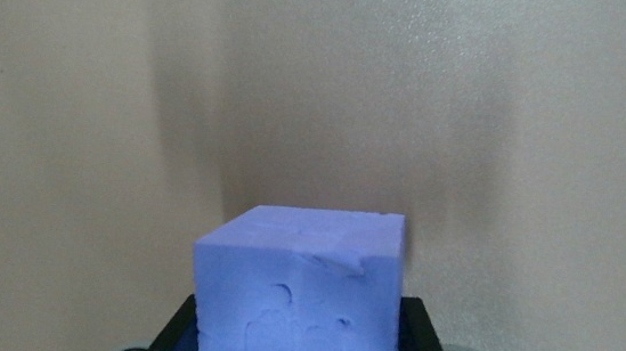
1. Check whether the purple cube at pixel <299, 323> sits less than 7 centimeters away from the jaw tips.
yes
